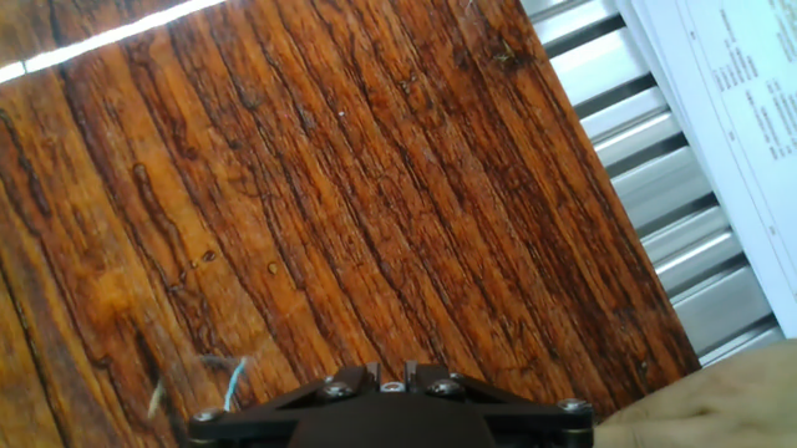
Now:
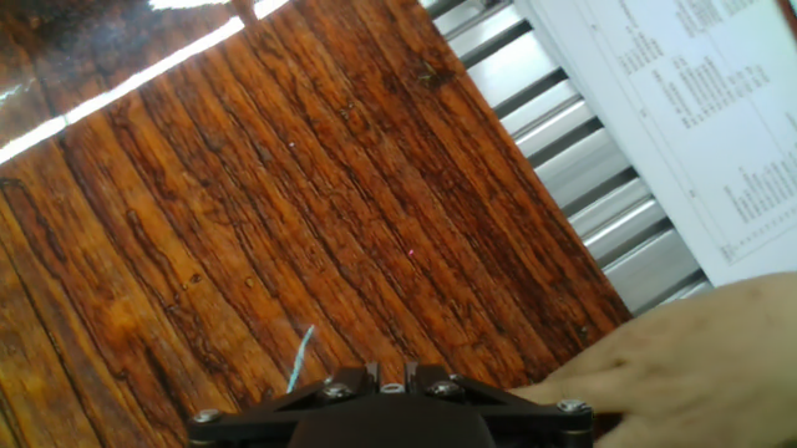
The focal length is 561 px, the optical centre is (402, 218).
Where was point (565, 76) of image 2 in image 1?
[654, 83]
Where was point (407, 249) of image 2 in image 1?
[460, 251]
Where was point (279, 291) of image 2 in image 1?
[307, 283]
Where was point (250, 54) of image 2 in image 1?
[306, 1]
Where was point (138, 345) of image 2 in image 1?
[128, 328]
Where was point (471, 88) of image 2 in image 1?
[551, 78]
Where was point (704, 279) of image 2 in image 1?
[772, 326]
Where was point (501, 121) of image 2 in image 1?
[580, 121]
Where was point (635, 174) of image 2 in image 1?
[715, 201]
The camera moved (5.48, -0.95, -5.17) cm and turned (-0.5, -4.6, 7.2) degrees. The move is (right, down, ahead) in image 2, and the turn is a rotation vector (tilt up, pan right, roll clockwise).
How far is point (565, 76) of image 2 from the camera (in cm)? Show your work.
In image 1: (654, 83)
Lens distortion: small
Without the rotation = (654, 83) rotated by (0.5, 4.6, -7.2) degrees = (690, 38)
Parallax in x = 690 - 565 = 125 px
Pixels from centre = 690 - 402 = 288 px
Depth = (focal length × move right - pixels from centre × move ahead) / parallax = (561 × 5.48 - 288 × (-5.17)) / 125 = (3074.28 - (-1488.96)) / 125 = 4563.24 / 125 = 36.5 cm
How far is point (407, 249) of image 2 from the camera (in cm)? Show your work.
In image 1: (460, 251)
Lens distortion: small
Without the rotation = (460, 251) rotated by (0.5, 4.6, -7.2) degrees = (509, 236)
Parallax in x = 509 - 407 = 102 px
Pixels from centre = 509 - 402 = 107 px
Depth = (focal length × move right - pixels from centre × move ahead) / parallax = (561 × 5.48 - 107 × (-5.17)) / 102 = (3074.28 - (-553.19)) / 102 = 3627.47 / 102 = 35.6 cm
